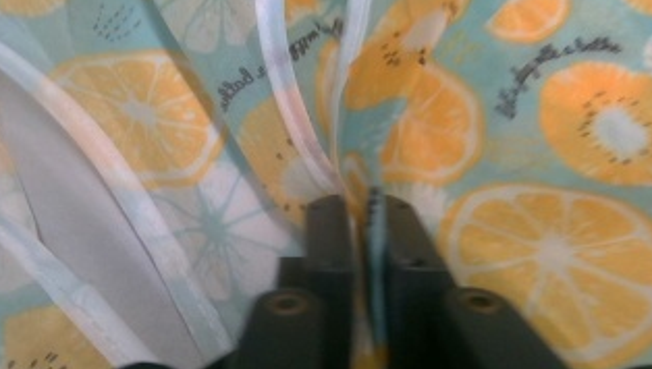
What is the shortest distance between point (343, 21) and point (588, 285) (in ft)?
0.333

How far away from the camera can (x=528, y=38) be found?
15.0 cm

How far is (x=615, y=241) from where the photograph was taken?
0.337 feet

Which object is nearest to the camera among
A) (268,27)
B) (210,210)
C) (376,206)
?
(376,206)

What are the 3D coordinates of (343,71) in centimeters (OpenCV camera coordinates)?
(0.5, -3.3, 13.3)

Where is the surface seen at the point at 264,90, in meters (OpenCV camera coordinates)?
(-0.019, -0.028, 0.138)

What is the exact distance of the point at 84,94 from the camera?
0.131 meters

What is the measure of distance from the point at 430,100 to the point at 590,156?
4.3cm

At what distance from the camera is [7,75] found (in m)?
0.134

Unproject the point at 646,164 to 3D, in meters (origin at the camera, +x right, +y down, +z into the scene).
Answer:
(0.083, -0.005, 0.118)

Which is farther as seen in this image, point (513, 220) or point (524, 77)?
point (524, 77)

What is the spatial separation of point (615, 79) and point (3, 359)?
0.182m

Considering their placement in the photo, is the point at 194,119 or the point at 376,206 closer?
the point at 376,206

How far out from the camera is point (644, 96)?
0.142m

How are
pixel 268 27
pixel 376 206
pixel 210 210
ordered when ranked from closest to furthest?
pixel 376 206 → pixel 210 210 → pixel 268 27

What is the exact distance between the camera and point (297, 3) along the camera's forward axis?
15.4cm

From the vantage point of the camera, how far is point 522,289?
0.320 ft

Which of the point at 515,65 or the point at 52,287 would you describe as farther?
the point at 515,65

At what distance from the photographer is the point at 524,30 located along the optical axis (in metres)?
0.152

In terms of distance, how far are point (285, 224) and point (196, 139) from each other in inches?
1.51

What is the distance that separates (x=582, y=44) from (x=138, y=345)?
15.8 cm

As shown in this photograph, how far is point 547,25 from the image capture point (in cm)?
15.2
